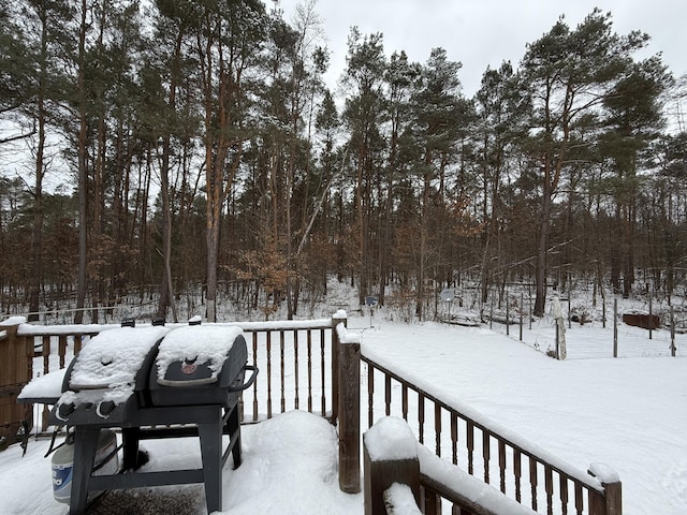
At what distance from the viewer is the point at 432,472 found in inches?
35.1

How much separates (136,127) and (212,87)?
302 centimetres

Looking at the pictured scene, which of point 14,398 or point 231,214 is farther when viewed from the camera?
point 231,214

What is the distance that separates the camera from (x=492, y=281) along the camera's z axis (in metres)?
16.1

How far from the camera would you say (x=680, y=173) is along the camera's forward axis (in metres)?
13.2

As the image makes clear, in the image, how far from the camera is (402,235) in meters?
14.0

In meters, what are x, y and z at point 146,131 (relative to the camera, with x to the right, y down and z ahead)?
(-6.17, -3.95, 9.41)

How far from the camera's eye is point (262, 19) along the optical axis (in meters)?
9.43

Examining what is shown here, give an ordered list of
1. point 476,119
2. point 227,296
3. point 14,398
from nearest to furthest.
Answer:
point 14,398 → point 476,119 → point 227,296

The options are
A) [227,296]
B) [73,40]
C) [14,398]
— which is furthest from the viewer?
[227,296]

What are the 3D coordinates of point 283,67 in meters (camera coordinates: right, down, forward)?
(-2.17, -6.94, 10.95)

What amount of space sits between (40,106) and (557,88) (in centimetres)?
1803

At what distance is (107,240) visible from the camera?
1193 cm

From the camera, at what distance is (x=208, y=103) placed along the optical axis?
365 inches

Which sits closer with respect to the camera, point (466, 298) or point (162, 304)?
point (162, 304)

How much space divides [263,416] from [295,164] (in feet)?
37.6

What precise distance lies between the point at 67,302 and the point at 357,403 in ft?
64.6

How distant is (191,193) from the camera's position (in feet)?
49.8

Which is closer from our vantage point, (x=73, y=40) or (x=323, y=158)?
(x=73, y=40)

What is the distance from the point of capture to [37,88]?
8.33m

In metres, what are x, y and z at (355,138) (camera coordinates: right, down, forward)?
(0.56, -5.38, 13.63)

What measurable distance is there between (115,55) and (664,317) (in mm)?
22864

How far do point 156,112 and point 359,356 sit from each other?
1045 cm
